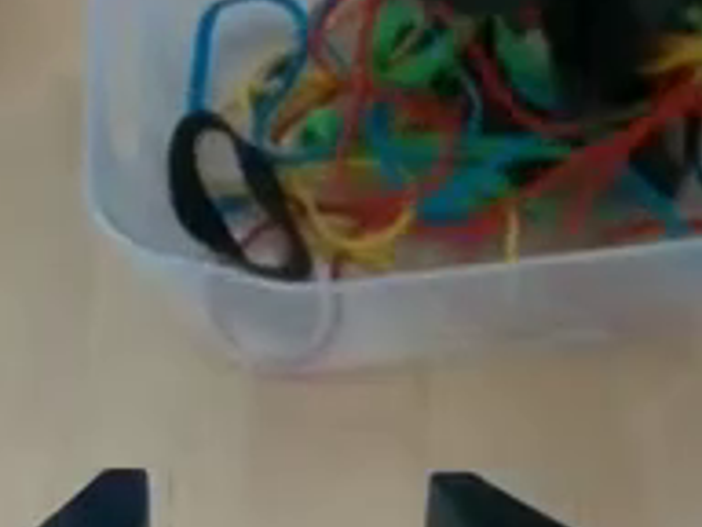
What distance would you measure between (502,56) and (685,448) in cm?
10.7

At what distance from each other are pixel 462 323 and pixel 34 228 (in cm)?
13.2

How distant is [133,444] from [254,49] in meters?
0.126

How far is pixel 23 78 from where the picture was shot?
36.9 centimetres

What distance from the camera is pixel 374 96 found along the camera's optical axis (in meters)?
0.323

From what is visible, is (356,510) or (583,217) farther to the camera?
(583,217)

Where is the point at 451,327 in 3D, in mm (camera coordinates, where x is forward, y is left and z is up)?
(296, -23, -16)

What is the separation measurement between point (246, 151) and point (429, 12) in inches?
2.40

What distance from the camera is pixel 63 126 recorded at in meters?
0.358

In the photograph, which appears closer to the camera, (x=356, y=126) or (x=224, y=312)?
(x=224, y=312)

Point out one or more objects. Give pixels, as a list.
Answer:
- black band [232, 199]

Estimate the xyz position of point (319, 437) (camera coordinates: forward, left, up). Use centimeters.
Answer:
(30.5, 0.9, -4.4)

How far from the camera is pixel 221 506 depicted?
0.299 meters

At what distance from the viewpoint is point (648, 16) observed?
280 millimetres

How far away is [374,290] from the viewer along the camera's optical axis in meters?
0.272

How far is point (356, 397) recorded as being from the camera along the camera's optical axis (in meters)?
0.308

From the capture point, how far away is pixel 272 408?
30.9 centimetres
